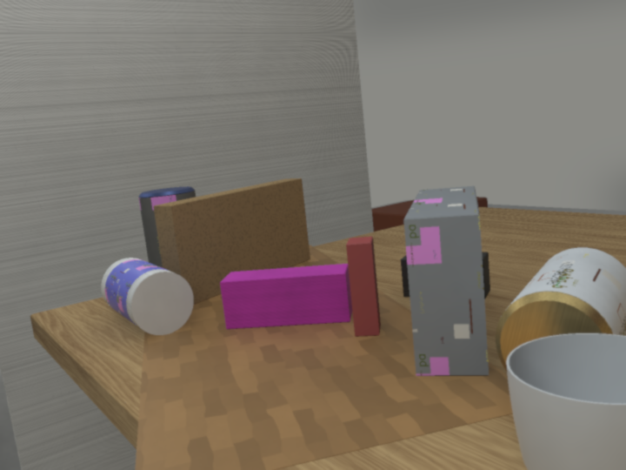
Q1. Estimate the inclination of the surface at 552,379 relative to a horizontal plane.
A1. 84 deg

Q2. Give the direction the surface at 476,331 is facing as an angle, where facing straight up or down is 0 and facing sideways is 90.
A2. 90 deg

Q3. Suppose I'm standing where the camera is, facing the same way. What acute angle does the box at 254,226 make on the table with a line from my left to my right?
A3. 53 deg

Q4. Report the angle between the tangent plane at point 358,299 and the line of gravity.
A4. 0 deg

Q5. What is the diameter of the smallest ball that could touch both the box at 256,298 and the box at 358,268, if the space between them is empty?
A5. 0.5 inches

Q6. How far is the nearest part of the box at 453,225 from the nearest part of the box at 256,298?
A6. 2.6 inches

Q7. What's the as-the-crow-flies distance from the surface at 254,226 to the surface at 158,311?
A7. 7.8 inches

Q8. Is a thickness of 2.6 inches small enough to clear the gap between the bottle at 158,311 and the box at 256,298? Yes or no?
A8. no

